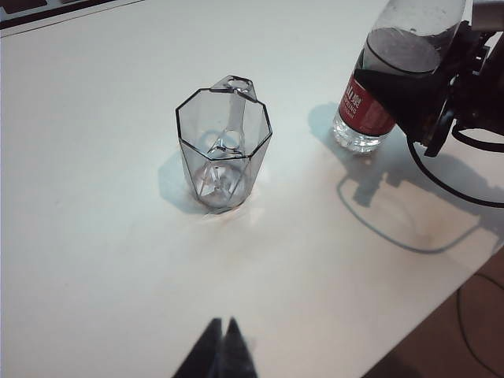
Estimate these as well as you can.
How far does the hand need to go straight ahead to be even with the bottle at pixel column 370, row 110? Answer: Around 299 millimetres to go.
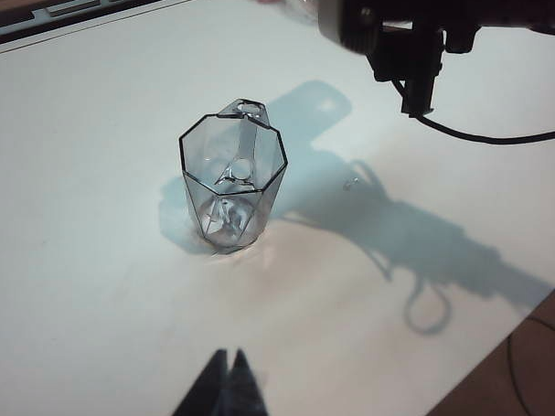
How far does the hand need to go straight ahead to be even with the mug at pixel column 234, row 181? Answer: Around 287 millimetres to go.
